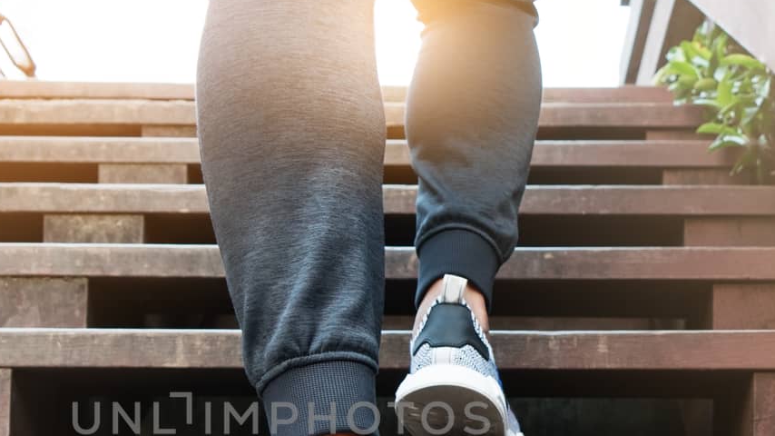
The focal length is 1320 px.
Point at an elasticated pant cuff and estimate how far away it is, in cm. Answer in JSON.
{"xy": [321, 403], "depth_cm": 92.4}
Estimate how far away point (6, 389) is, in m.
1.334
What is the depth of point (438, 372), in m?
1.145
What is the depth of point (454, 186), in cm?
123.4
